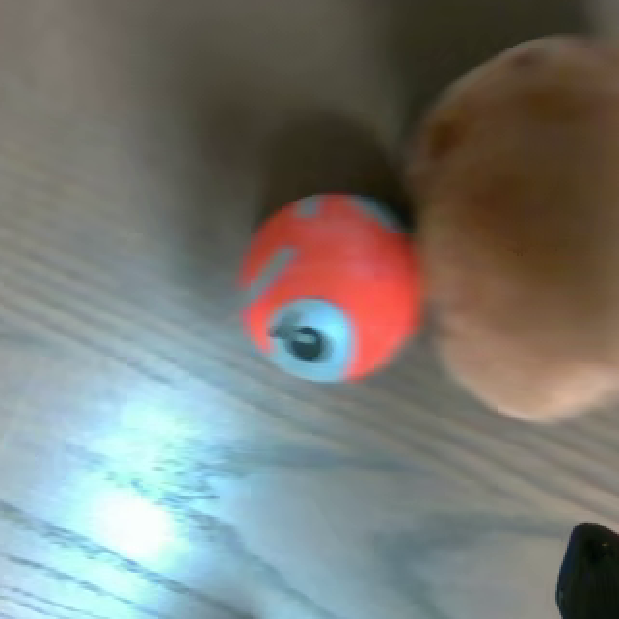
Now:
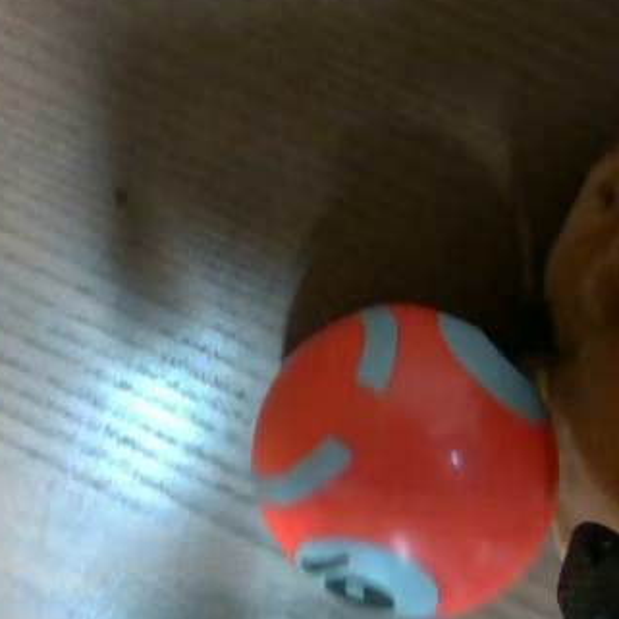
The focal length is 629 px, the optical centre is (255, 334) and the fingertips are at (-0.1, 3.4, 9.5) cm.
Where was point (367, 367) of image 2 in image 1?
[302, 210]
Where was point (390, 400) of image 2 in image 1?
[317, 223]
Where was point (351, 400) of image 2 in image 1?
[293, 225]
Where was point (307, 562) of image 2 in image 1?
[273, 330]
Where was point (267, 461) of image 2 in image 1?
[247, 279]
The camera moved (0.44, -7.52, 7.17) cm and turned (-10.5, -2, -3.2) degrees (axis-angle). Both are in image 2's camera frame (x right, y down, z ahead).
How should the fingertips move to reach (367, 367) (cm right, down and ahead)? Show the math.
In image 1: (302, 210)
Lens distortion: small
Corrected for the turn = (302, 210) rotated by (10.5, 2, 3.2) degrees = (338, 87)
Disparity in y = 87 − 367 = -280 px
Pixels from centre = 87 − 334 = -247 px
Depth = (focal length × move down − pixels from centre × move ahead) / disparity = (629 × (-7.52) − (-247) × 7.17) / (-280) = (-4730.08 − (-1770.99)) / (-280) = -2959.09 / (-280) = 10.6 cm
Right of the camera = (x − centre x) × depth / focal length = (367 − 255) × 10.6 / 629 = 1.9 cm
Down from the camera = (y − centre y) × depth / focal length = (367 − 334) × 10.6 / 629 = 0.6 cm
From the fingertips = (right, down, depth) − fingertips = (1.9, 0.6, 10.6) − (-0.1, 3.4, 9.5) = (2.0, -2.8, 1.1) cm
Between the fingers? no
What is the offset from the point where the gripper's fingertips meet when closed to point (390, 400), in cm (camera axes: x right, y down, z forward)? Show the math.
In image 1: (317, 223)
Lens distortion: small
Corrected for the turn = (317, 223) rotated by (10.5, 2, 3.2) degrees = (353, 103)
Disparity in y = 103 − 400 = -297 px
Pixels from centre = 103 − 334 = -231 px
Depth = (focal length × move down − pixels from centre × move ahead) / disparity = (629 × (-7.52) − (-231) × 7.17) / (-297) = (-4730.08 − (-1656.27)) / (-297) = -3073.81 / (-297) = 10.3 cm
Right of the camera = (x − centre x) × depth / focal length = (390 − 255) × 10.3 / 629 = 2.2 cm
Down from the camera = (y − centre y) × depth / focal length = (400 − 334) × 10.3 / 629 = 1.1 cm
From the fingertips = (right, down, depth) − fingertips = (2.2, 1.1, 10.3) − (-0.1, 3.4, 9.5) = (2.3, -2.3, 0.8) cm
Between the fingers? no
